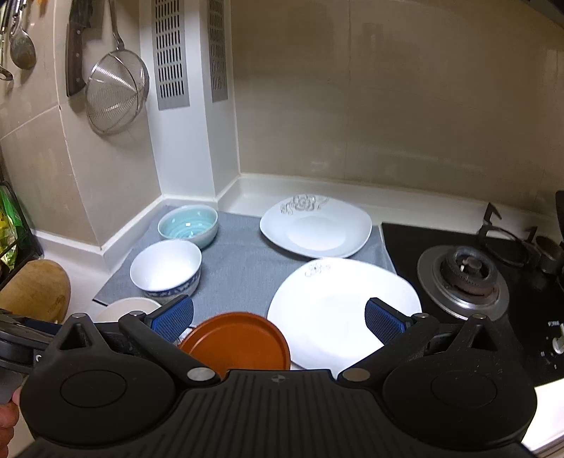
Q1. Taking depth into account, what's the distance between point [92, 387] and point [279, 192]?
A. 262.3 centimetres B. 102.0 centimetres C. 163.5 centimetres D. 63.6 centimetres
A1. D.

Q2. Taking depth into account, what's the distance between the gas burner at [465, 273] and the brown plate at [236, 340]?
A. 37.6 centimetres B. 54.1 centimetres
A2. A.

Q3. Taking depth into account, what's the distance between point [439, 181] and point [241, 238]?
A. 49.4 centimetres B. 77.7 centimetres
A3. A.

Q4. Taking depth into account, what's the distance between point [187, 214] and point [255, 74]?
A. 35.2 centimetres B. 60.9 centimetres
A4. A.

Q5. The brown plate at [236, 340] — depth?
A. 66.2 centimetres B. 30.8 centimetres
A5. B.

